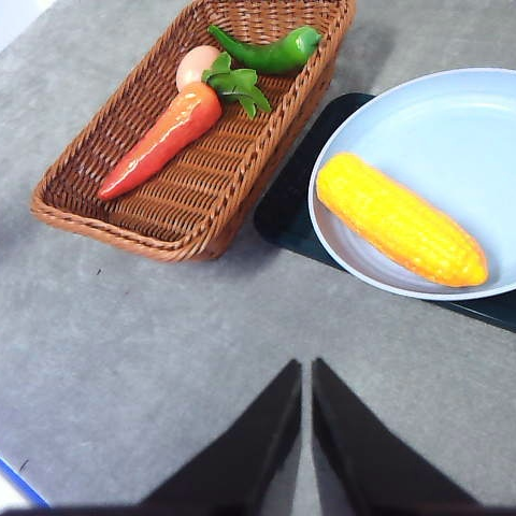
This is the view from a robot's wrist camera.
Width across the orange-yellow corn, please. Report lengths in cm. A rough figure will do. That'd be about 4 centimetres.
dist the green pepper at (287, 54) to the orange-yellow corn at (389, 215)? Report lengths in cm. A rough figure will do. Approximately 20 centimetres.
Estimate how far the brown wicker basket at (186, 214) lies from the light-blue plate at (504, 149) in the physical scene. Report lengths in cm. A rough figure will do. It comes to 26 centimetres.
